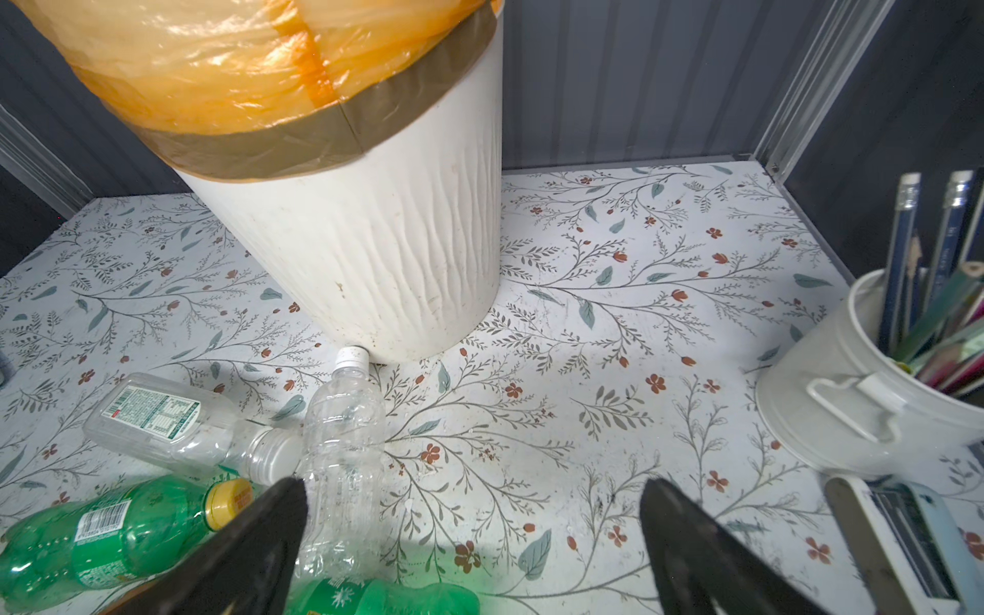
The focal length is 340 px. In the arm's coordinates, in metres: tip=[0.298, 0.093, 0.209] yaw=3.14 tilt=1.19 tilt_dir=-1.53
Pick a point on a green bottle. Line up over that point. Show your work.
Green bottle: at (100, 543)
Where the gripper would land: (502, 572)
Gap right in the picture ≈ -0.263 m
Gap up in the picture ≈ 0.015 m
Picture right, in the arm's axes = (cos(yaw), sin(yaw)) = (cos(3.14), sin(3.14)) = (-1.000, 0.002)
Picture up, in the arm's axes = (-sin(yaw), cos(yaw)) = (-0.002, -1.000)
Move = gap right * picture right + gap up * picture up = -0.263 * (-1.000, 0.002) + 0.015 * (-0.002, -1.000) = (0.263, -0.016) m
Target = tip + move = (0.298, 0.093) + (0.263, -0.016) = (0.561, 0.077) m
Distance to move = sqrt(0.263^2 + (-0.016)^2) = 0.263 m
Lined up before the move (within 0.02 m)? 0.263 >= 0.02, so no
